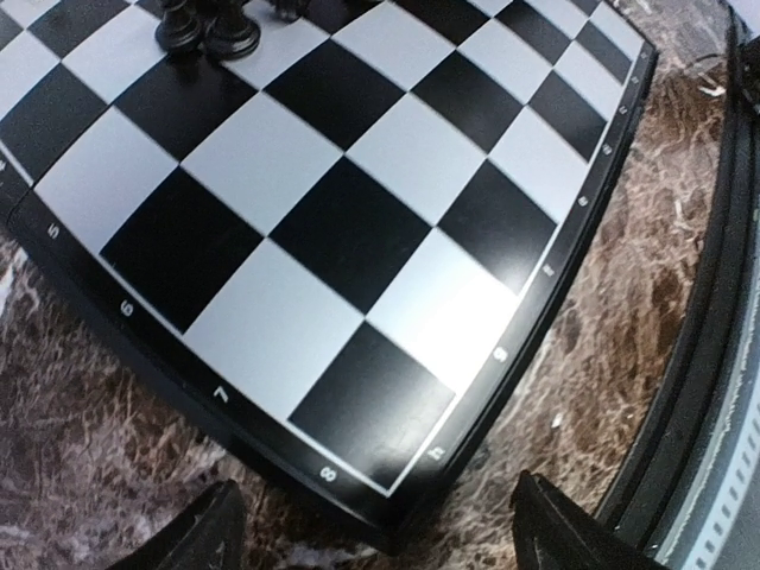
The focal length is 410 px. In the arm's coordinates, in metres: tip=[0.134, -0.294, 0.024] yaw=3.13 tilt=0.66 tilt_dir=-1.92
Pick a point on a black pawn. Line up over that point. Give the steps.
Black pawn: pixel (181, 29)
Where the gripper would land: (373, 495)
Error right in the image ≈ -0.063 m
Error up in the image ≈ 0.136 m
Image right, in the arm's axes = (cos(yaw), sin(yaw)) = (cos(3.13), sin(3.13)) = (-1.000, 0.012)
Image up, in the arm's axes = (-sin(yaw), cos(yaw)) = (-0.012, -1.000)
Move = error right × image right + error up × image up = -0.063 × (-1.000, 0.012) + 0.136 × (-0.012, -1.000) = (0.061, -0.137) m
Target = tip + move = (0.134, -0.294) + (0.061, -0.137) = (0.195, -0.431) m
Length of the move = √(0.061² + (-0.137)²) = 0.150 m
Lined up to begin with (within 0.02 m)? 0.150 ≥ 0.02, so no
